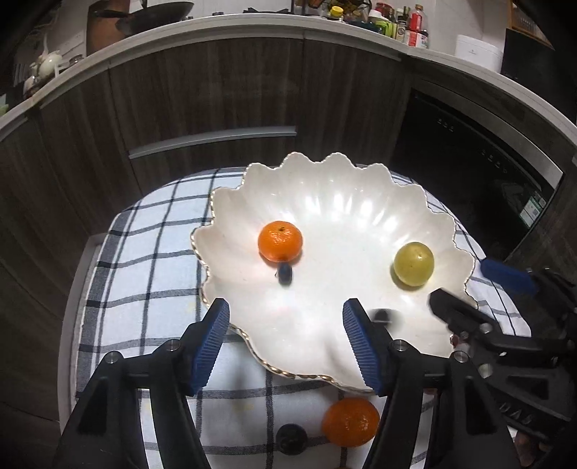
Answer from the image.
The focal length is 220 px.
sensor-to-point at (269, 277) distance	22.5 centimeters
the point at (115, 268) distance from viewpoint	21.5 centimeters
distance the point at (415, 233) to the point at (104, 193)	97.5 centimeters
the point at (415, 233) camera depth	24.9 centimeters
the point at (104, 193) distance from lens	63.1 centimeters
